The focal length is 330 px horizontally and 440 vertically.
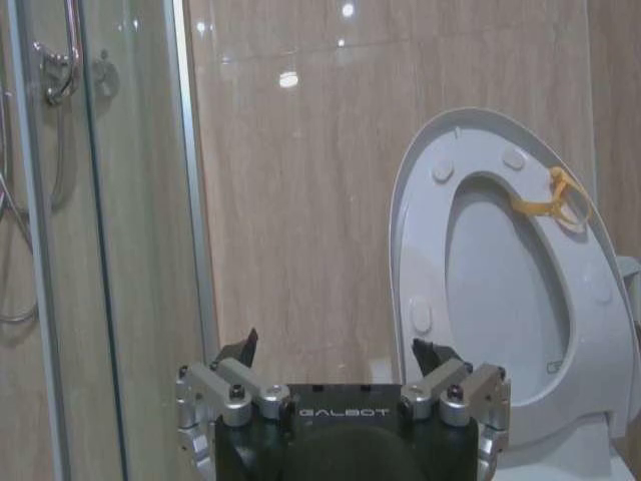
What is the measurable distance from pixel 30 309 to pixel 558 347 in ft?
3.878

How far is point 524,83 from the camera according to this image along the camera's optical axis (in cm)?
86.1

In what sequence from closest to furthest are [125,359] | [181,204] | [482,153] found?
[125,359] → [482,153] → [181,204]

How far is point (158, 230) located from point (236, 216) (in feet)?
0.690

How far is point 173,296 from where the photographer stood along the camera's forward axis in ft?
2.320

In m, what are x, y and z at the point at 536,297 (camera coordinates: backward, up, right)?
(-0.582, -0.071, 0.386)

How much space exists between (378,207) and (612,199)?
0.606 m

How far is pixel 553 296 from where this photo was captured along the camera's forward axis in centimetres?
57.5

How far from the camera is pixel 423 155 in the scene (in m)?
0.613

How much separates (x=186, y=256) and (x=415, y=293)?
0.539m

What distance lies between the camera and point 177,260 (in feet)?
2.440

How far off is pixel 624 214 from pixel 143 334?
43.69 inches

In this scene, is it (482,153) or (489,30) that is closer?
(482,153)

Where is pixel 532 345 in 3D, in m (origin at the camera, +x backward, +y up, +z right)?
(-0.578, -0.135, 0.376)

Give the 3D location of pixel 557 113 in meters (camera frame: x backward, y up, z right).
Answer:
(-0.867, 0.263, 0.632)

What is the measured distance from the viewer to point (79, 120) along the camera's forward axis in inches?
17.91

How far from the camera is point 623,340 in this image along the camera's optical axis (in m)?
0.509

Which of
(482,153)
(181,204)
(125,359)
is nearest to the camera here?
(125,359)

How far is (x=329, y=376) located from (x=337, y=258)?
0.756 feet

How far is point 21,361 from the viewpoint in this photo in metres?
0.825

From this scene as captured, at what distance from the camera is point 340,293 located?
0.847 m

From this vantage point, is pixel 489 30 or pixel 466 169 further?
pixel 489 30

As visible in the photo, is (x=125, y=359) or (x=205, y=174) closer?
(x=125, y=359)
